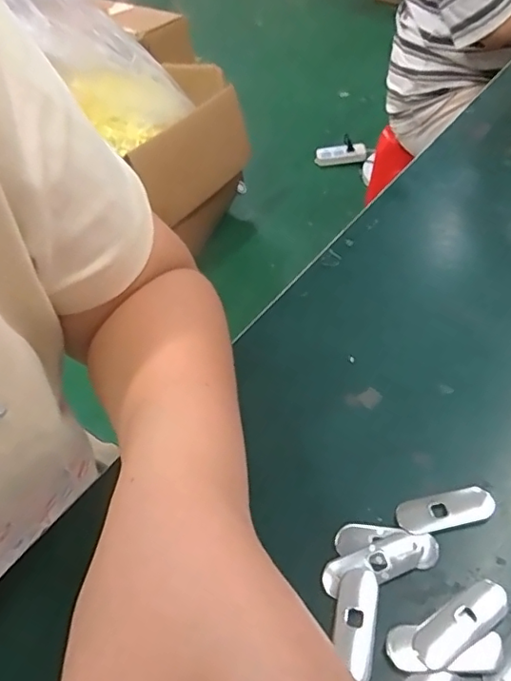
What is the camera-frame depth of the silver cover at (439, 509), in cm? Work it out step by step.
Edge pixels: (396, 522), (494, 499)
Physical size parallel to the image plane: about 5.2 cm
Apparent size = sqrt((494 - 396)^2 + (522 - 499)^2) = 101 px
Focal length: about 540 px
Depth = focal length * physical size / apparent size = 540 * 5.2 / 101 = 27.8 cm
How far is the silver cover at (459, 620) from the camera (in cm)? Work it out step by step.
Edge pixels: (420, 659), (503, 588)
Physical size parallel to the image plane: about 5.0 cm
Apparent size = sqrt((503 - 420)^2 + (659 - 588)^2) = 109 px
Depth = focal length * physical size / apparent size = 540 * 5.0 / 109 = 24.8 cm
